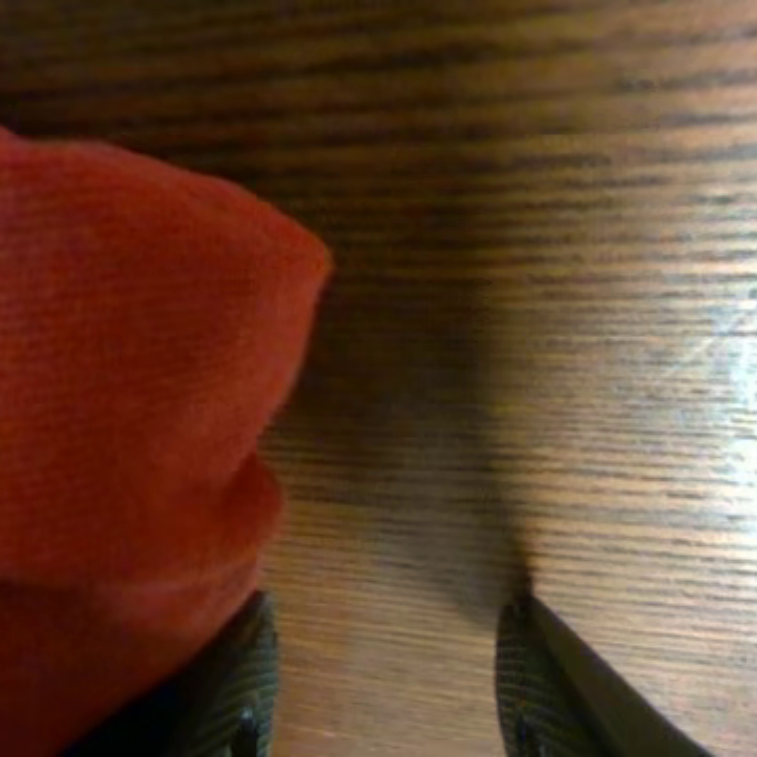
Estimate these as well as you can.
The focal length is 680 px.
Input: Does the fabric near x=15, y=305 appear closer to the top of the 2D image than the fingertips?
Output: Yes.
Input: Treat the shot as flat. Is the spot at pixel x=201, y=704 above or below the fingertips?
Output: The spot at pixel x=201, y=704 appears below the fingertips in the shot.
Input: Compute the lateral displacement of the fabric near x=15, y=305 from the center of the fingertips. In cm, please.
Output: My estimate is 3.1cm left.
